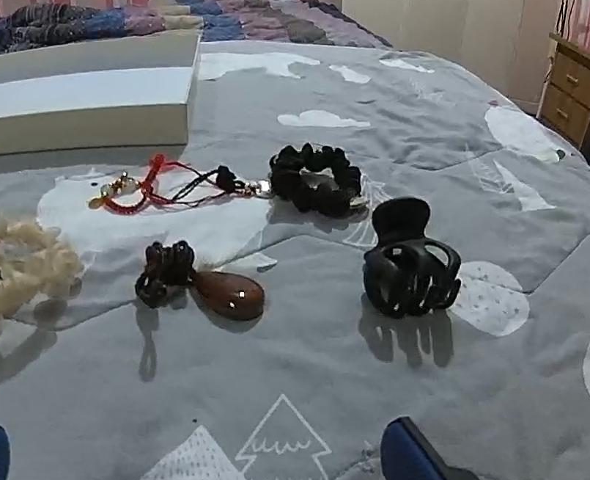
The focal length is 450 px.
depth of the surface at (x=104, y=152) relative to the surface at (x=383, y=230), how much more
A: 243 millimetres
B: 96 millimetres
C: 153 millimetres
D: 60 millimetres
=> B
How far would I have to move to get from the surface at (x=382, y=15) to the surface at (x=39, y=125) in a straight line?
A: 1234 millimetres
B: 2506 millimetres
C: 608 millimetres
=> B
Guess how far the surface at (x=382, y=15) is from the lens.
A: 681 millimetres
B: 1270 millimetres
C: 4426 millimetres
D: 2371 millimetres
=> D
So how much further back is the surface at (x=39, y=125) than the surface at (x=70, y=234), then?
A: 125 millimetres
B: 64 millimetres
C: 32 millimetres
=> B
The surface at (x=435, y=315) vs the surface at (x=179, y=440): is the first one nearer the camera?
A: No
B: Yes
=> A
